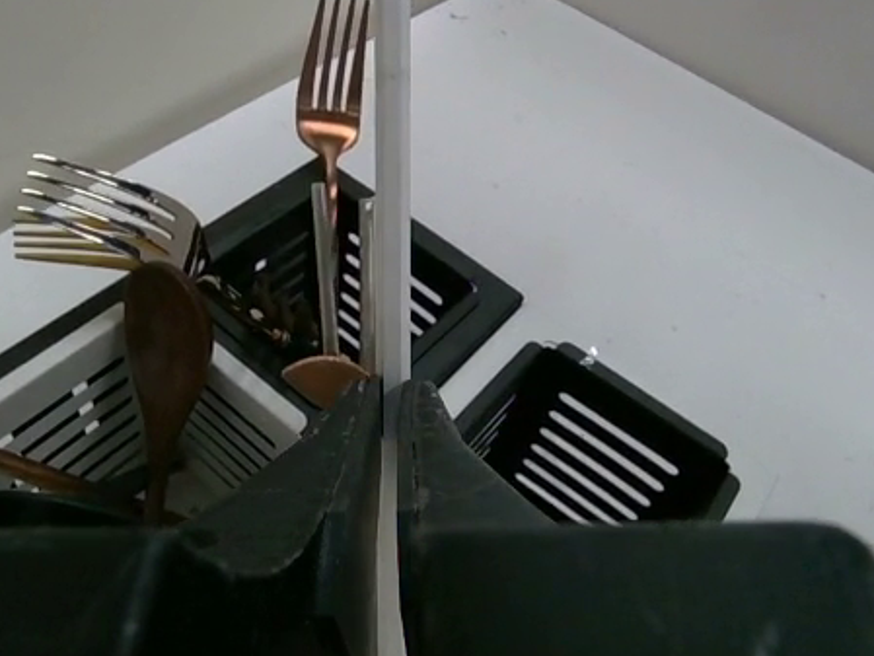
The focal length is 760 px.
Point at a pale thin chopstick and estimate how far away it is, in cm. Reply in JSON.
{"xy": [392, 127], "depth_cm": 14.0}
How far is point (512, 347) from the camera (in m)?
0.273
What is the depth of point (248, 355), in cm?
24.8
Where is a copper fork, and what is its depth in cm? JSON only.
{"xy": [329, 108], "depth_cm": 30.3}
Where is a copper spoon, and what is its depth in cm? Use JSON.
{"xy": [166, 351], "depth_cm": 23.9}
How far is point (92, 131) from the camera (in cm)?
45.4
